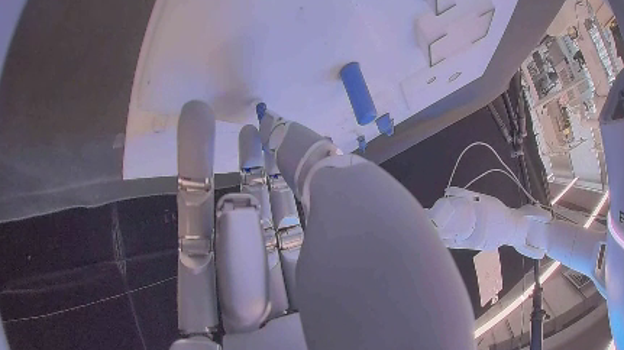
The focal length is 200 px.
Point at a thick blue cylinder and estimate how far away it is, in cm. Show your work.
Location: (355, 86)
Endpoints: (347, 64), (369, 122)
Size in pixels = √((369 - 347)² + (122 - 64)²) = 62 px
Real size ≈ 4.1 cm
Depth = focal length × real size / size in pixels = 200 × 4.1 / 62 = 13.2 cm
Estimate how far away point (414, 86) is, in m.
0.224
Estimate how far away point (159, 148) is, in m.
0.137
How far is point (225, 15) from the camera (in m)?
0.075
